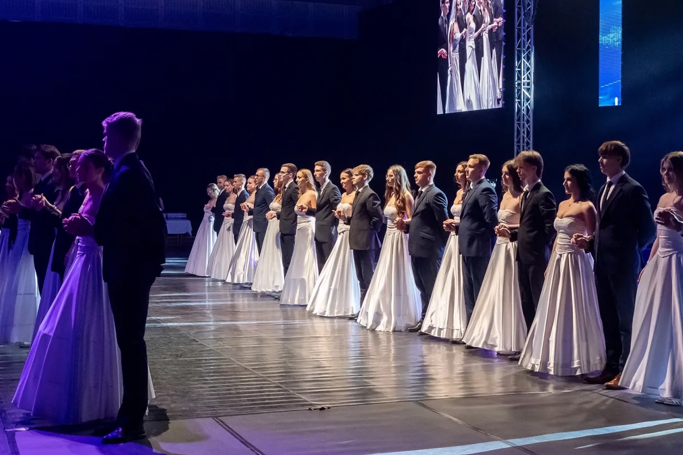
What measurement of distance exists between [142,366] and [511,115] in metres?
11.1

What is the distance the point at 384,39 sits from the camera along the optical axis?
718 inches

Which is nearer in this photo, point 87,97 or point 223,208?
point 223,208

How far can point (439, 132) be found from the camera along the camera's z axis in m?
16.4

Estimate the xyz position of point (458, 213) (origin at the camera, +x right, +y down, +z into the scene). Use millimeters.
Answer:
(1033, -127, 7679)

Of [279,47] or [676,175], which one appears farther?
[279,47]

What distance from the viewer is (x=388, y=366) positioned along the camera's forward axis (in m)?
6.14

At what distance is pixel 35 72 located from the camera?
57.8 feet

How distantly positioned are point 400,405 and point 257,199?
7.71 m

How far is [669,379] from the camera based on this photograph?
4916 millimetres

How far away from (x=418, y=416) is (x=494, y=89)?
35.0 feet

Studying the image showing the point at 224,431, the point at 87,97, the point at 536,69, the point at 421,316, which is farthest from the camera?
the point at 87,97

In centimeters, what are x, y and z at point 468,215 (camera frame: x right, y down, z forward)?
(105, -10, 720)

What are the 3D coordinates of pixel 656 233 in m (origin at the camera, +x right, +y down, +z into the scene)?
(2.07, 0.04, 5.72)

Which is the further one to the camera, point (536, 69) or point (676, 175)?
point (536, 69)

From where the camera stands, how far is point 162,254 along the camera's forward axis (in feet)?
13.7

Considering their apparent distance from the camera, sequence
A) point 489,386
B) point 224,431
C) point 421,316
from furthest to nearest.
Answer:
point 421,316, point 489,386, point 224,431

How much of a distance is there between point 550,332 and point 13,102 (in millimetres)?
14597

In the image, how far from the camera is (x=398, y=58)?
17.7 metres

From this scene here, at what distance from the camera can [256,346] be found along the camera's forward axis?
23.1 ft

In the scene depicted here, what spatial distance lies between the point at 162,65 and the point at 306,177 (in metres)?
8.88

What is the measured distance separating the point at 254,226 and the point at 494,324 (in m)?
6.17

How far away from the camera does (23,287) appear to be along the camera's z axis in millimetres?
7193
